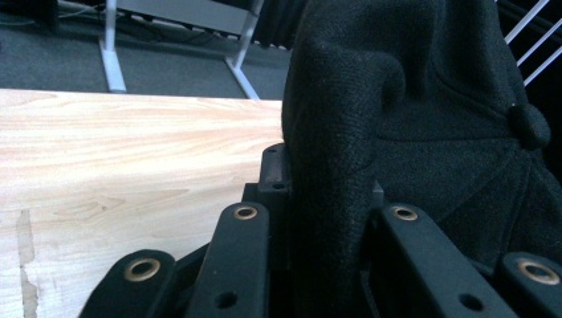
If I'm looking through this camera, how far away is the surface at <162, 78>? 154.7 centimeters.
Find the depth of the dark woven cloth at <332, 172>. 7.5 centimeters.
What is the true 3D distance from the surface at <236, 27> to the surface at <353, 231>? 189.1 centimeters.
